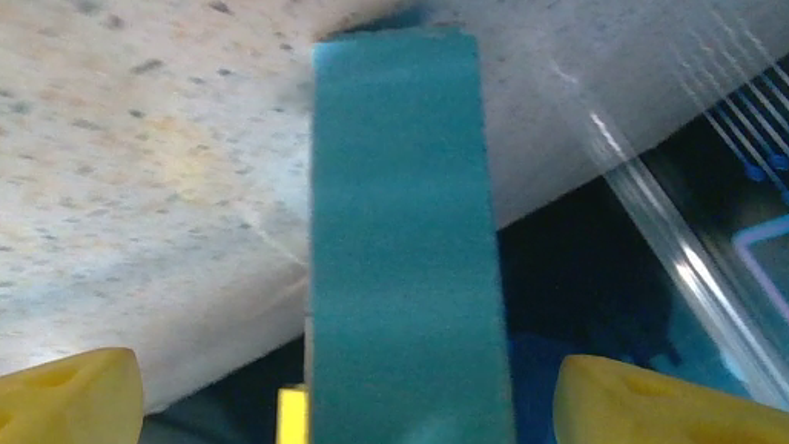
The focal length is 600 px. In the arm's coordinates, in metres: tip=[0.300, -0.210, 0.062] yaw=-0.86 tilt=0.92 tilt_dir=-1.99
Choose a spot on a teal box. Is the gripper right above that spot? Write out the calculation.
Teal box: at (409, 289)
Where the gripper would land: (203, 110)
Offset right in the picture ≈ 0.015 m
Offset up in the picture ≈ 0.011 m (measured parallel to the ground, though from here the point appears below the landing spot)
Picture right, in the arm's axes = (cos(yaw), sin(yaw)) = (cos(-0.86), sin(-0.86)) = (0.652, -0.758)
Picture up, in the arm's axes = (-sin(yaw), cos(yaw)) = (0.758, 0.652)
Move = offset right × picture right + offset up × picture up = 0.015 × (0.652, -0.758) + 0.011 × (0.758, 0.652) = (0.018, -0.004) m
Goal = tip + move = (0.300, -0.210) + (0.018, -0.004) = (0.318, -0.214) m
Distance to move = √(0.018² + (-0.004)²) = 0.018 m
Lined up (within 0.02 m)? 0.018 < 0.02, so yes
